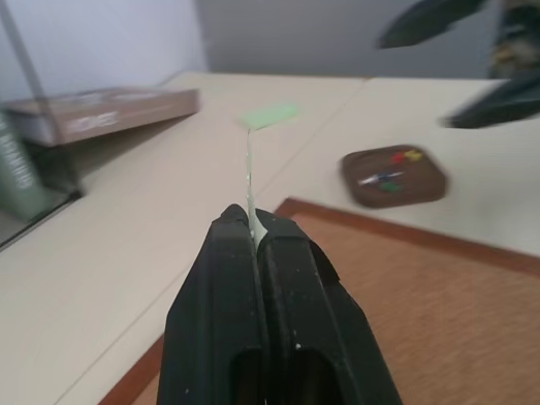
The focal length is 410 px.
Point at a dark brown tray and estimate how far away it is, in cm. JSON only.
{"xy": [420, 187], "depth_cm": 37.8}
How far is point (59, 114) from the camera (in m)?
0.485
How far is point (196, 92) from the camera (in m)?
0.668
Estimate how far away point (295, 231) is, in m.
0.078
